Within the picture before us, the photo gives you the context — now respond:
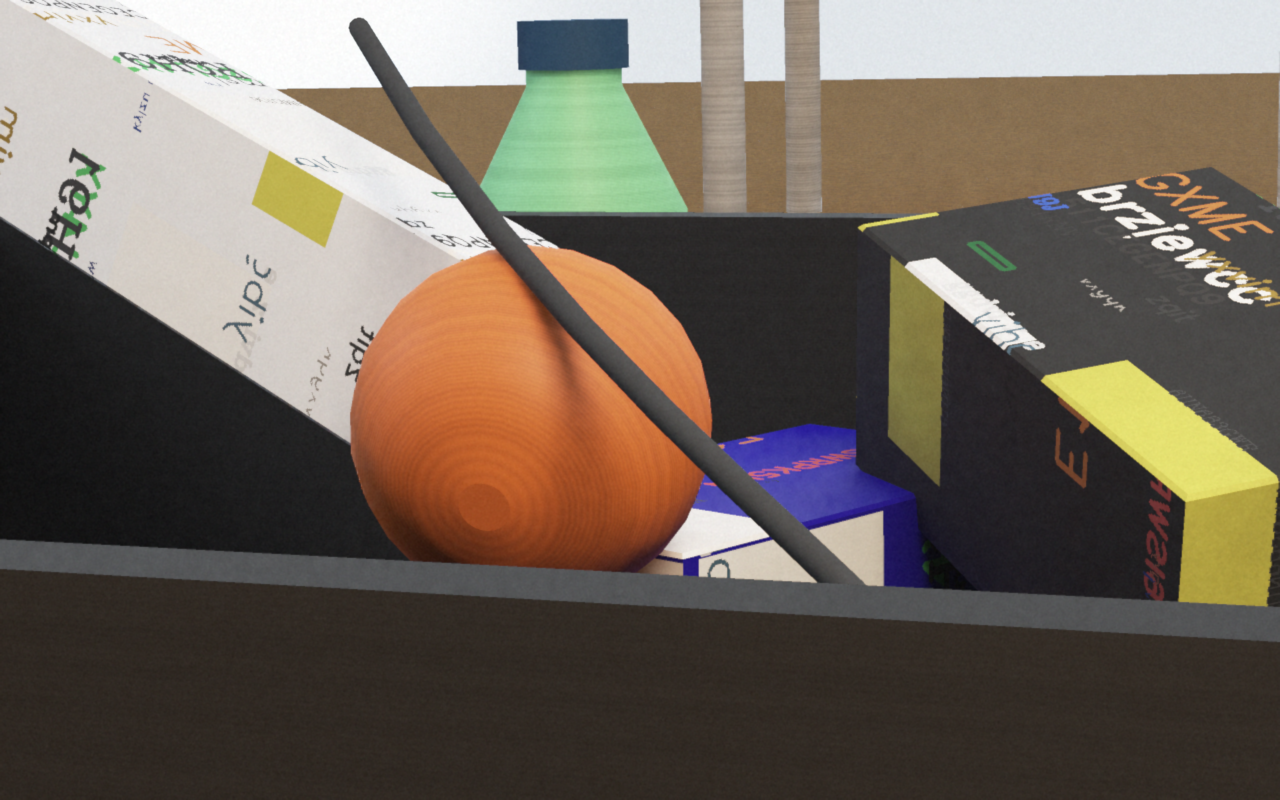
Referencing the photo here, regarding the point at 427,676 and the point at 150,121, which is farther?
the point at 150,121

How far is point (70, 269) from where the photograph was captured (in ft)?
2.259

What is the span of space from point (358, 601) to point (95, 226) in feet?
1.000

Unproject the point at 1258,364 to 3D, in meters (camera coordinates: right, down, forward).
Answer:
(0.105, -0.006, 0.429)

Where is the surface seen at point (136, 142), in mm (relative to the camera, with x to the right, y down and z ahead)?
(-103, -53, 520)

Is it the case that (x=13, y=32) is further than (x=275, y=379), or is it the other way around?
(x=13, y=32)

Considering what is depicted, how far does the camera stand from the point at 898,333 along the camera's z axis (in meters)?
0.481

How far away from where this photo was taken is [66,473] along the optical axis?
69.9cm

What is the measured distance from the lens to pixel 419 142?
1.505 ft

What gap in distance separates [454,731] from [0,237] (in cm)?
48.7

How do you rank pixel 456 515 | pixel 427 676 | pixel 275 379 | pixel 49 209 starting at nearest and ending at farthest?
pixel 427 676 < pixel 456 515 < pixel 275 379 < pixel 49 209

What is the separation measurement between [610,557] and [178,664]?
175 millimetres

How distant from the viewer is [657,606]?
0.758ft

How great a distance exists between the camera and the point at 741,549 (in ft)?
1.479

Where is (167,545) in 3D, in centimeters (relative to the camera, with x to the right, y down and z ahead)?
(-12.9, 4.0, 69.3)

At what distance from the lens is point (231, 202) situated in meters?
0.505

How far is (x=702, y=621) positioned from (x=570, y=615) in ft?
0.042

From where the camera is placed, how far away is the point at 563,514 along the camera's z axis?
40.9 cm

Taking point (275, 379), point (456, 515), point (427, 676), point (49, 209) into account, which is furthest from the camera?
point (49, 209)

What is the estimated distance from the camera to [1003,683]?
0.728ft

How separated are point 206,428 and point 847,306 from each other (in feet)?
0.595

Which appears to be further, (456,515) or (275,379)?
(275,379)

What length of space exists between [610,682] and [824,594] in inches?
0.84
